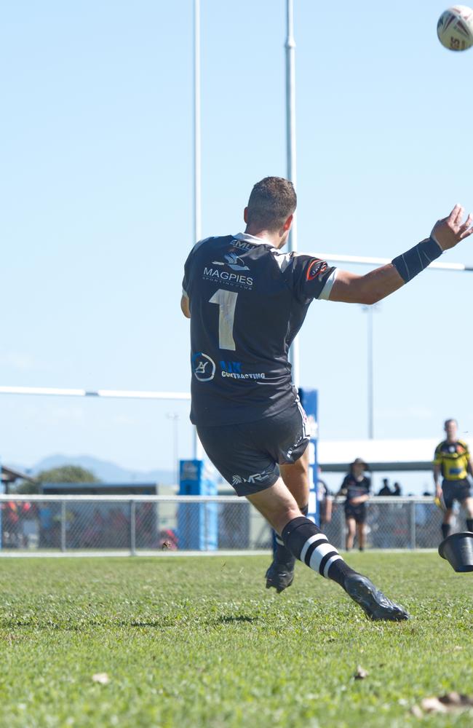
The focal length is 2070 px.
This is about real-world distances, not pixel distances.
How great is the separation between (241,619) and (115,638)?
86.3 inches

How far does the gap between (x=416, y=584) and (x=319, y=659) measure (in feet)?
33.5

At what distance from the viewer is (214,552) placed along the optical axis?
140 feet

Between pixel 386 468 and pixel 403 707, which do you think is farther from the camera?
pixel 386 468

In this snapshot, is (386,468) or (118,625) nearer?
(118,625)

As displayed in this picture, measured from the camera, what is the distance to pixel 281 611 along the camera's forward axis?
12.2 m

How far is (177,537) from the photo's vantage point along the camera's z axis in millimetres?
44562

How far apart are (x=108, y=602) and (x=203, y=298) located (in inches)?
144

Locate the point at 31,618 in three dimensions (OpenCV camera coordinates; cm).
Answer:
(-117, 145, 1182)

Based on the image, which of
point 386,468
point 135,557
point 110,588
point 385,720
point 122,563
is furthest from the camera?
point 386,468

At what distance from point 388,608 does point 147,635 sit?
3.88 feet

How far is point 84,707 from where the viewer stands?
5.77m

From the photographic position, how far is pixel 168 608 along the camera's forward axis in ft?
41.9

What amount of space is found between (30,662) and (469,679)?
1911mm

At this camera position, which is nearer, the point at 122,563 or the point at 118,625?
the point at 118,625

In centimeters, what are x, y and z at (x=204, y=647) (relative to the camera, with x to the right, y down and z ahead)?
(-13, 116, 851)

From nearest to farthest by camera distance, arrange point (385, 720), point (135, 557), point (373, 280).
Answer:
point (385, 720), point (373, 280), point (135, 557)

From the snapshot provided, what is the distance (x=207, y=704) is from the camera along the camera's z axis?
5895 millimetres

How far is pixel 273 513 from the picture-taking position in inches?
432

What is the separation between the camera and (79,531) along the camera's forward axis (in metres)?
42.6

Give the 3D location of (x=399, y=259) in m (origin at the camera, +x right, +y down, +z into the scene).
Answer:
(0.82, -0.52, 10.37)

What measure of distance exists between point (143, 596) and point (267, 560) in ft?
57.9

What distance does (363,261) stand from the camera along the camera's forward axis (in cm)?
3659
